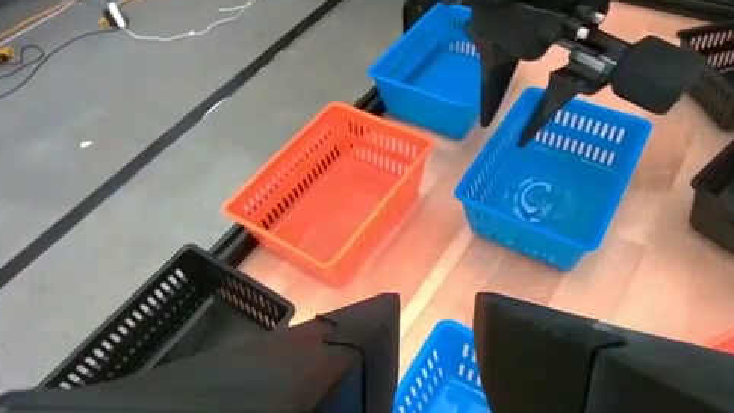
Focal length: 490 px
(1) Estimate the distance between the camera and the basket at (557, 174). (Unit: metres) Return JSON.
Solution: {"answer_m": 0.48}
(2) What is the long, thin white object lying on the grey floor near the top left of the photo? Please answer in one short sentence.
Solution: It appears to be an electrical cable.
(3) Point (138, 46) — depth, in metres? Return JSON.
Solution: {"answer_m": 2.25}
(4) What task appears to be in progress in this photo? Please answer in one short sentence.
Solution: Robotic grippers appear to be handling or arranging plastic baskets on a table.
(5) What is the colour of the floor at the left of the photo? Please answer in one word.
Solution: Grey
(6) Depth of point (206, 171) from the viewer, in metres? Return JSON.
Solution: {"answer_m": 1.66}
